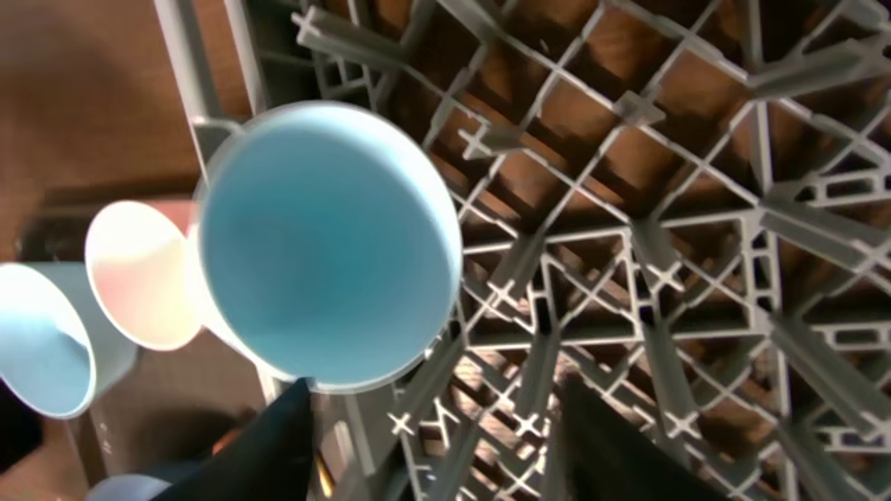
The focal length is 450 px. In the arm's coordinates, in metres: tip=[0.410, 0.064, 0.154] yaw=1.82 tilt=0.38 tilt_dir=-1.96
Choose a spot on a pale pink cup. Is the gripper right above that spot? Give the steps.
Pale pink cup: pixel (137, 248)
Where the gripper would land: (503, 308)
Gap right in the picture: about -0.205 m
Gap up in the picture: about 0.003 m
Picture right, in the arm's axes = (cos(yaw), sin(yaw)) = (cos(1.82), sin(1.82)) = (-0.247, 0.969)
Picture up, in the arm's axes = (-sin(yaw), cos(yaw)) = (-0.969, -0.247)
Move = gap right * picture right + gap up * picture up = -0.205 * (-0.247, 0.969) + 0.003 * (-0.969, -0.247) = (0.048, -0.199) m
Goal = tip + move = (0.410, 0.064) + (0.048, -0.199) = (0.458, -0.135) m
Distance to move = sqrt(0.048^2 + (-0.199)^2) = 0.205 m
Lined up (within 0.02 m)? 0.205 >= 0.02, so no
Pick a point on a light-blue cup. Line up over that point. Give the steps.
Light-blue cup: pixel (66, 352)
Where the gripper would land: (503, 308)
Gap right in the picture: about -0.378 m
Gap up in the picture: about -0.109 m
Picture right, in the arm's axes = (cos(yaw), sin(yaw)) = (cos(1.82), sin(1.82)) = (-0.247, 0.969)
Picture up, in the arm's axes = (-sin(yaw), cos(yaw)) = (-0.969, -0.247)
Move = gap right * picture right + gap up * picture up = -0.378 * (-0.247, 0.969) + (-0.109) * (-0.969, -0.247) = (0.199, -0.339) m
Goal = tip + move = (0.410, 0.064) + (0.199, -0.339) = (0.609, -0.275) m
Distance to move = sqrt(0.199^2 + (-0.339)^2) = 0.393 m
Lined up already (within 0.02 m)? 0.393 >= 0.02, so no
